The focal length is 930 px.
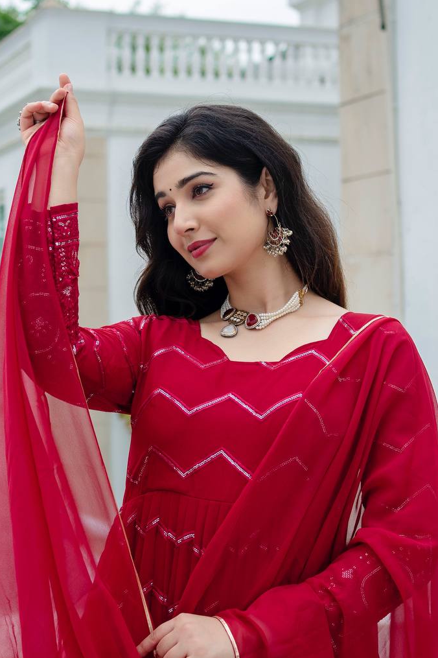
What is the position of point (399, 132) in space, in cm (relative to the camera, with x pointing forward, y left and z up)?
(375, -73, 80)

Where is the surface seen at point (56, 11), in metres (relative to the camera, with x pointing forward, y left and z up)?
(6.26, 1.10, 2.15)

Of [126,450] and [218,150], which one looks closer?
[218,150]

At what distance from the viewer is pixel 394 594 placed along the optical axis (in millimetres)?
1222

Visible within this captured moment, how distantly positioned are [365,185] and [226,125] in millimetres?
2684

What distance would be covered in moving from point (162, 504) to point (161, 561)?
81mm

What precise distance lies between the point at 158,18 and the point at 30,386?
5.98 m

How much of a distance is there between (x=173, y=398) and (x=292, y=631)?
1.16ft

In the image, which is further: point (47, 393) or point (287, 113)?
point (287, 113)

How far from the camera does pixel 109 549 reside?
4.10ft

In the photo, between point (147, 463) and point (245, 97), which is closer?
point (147, 463)

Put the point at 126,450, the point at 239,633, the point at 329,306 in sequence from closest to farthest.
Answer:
1. the point at 239,633
2. the point at 329,306
3. the point at 126,450

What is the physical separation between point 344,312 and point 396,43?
2.67 metres

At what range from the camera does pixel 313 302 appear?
56.2 inches

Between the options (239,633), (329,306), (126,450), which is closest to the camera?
(239,633)

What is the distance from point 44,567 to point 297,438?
0.37 meters

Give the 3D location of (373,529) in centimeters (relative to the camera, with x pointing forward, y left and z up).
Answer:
(122, -20, -26)

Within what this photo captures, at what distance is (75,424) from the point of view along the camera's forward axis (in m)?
1.28

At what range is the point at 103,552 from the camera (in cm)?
125

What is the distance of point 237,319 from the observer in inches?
56.2

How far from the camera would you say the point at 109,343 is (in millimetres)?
1381

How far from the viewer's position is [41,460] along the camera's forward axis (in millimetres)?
1225

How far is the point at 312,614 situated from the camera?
46.6 inches
